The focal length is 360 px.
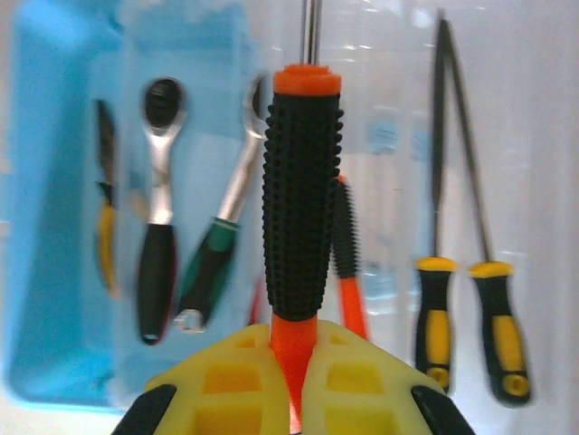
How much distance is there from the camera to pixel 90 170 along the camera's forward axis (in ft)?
0.947

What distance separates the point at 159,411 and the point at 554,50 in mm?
334

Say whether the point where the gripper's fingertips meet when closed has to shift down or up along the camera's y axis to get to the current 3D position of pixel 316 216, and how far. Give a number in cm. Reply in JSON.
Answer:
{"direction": "up", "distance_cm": 3.4}

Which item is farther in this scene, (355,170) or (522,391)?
(355,170)

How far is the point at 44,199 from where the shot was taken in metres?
0.250

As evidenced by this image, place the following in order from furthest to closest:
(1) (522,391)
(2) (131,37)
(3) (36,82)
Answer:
1. (2) (131,37)
2. (3) (36,82)
3. (1) (522,391)

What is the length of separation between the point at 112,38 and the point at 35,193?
13.2cm

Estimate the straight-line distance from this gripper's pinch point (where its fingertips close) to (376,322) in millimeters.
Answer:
193

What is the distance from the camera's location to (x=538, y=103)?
25.9 cm

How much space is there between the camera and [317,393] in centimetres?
6.1

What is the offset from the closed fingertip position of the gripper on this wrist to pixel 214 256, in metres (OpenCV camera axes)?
(-0.041, -0.013, 0.097)

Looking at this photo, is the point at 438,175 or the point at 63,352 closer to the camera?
the point at 438,175

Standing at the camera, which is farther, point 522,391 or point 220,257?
point 220,257

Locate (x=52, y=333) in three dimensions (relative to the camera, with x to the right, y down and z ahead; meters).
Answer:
(-0.173, 0.085, 0.258)

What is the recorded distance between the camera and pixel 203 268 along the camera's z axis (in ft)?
0.626

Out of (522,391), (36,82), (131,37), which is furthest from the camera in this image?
(131,37)

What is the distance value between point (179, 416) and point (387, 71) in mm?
275

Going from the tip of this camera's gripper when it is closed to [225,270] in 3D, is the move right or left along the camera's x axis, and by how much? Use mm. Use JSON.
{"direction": "left", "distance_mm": 35}

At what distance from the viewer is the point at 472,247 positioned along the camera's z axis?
264 millimetres

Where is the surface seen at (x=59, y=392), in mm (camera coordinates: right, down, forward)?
(-150, 115, 231)

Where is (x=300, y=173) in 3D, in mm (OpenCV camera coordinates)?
(2, -8, 68)

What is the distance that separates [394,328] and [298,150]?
237 millimetres

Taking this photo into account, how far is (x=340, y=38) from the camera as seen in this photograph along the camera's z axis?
0.275 metres

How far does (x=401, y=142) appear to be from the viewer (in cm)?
26.9

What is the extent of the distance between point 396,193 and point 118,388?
8.74 inches

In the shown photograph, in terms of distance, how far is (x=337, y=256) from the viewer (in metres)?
0.159

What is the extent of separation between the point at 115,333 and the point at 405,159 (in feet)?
0.883
